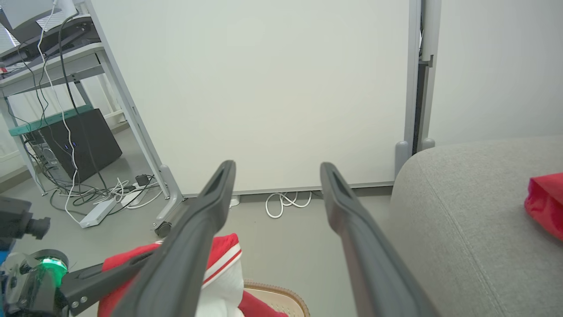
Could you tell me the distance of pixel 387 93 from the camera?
669mm

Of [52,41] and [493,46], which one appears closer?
[493,46]

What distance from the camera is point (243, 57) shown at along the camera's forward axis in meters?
0.69

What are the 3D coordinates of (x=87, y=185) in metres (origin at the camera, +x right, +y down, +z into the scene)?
(-1.427, 0.210, 1.551)

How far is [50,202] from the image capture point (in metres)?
1.42

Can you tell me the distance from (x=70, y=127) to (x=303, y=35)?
6.180 feet

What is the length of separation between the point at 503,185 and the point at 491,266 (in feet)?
0.48

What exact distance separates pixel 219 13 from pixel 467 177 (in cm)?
73.7

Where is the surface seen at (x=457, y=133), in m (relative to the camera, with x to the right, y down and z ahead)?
(0.592, -0.078, 0.692)

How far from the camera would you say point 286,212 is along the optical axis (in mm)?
886

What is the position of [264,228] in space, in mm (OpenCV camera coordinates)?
(-58, 277, 833)

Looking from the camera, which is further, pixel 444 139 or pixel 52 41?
pixel 52 41

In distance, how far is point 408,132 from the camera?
28.24 inches

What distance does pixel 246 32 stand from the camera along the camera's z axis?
2.132ft

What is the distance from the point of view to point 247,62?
0.69m

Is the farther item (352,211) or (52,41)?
(52,41)

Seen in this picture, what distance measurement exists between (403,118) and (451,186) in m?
0.41

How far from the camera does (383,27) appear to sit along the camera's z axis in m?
0.59

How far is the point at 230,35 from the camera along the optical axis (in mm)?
661

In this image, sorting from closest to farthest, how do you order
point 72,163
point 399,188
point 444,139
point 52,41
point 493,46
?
point 399,188
point 493,46
point 444,139
point 52,41
point 72,163

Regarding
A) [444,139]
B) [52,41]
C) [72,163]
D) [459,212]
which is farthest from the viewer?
[72,163]

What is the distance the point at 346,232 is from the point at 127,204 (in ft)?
4.70

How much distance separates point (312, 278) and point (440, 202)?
0.43m
